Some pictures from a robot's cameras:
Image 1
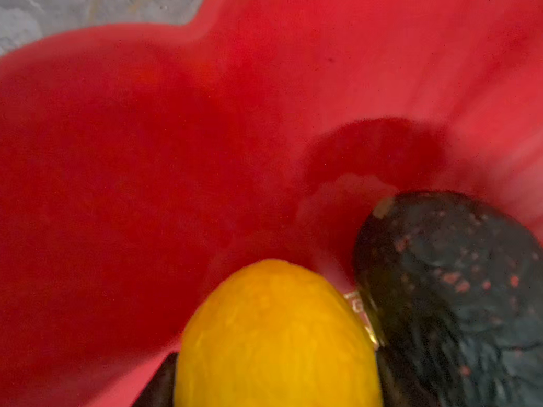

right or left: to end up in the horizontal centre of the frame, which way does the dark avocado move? left
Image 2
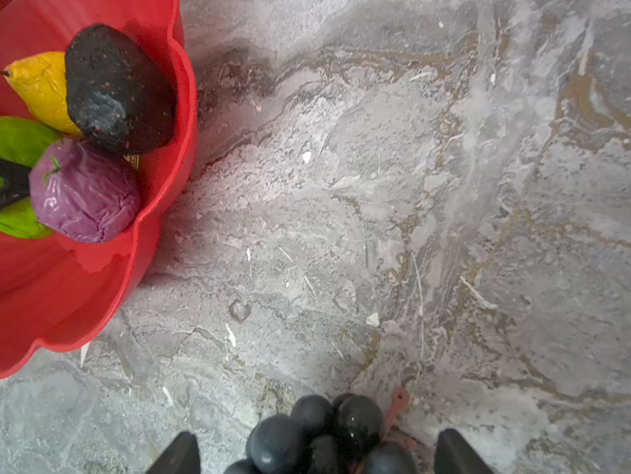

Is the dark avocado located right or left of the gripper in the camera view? left
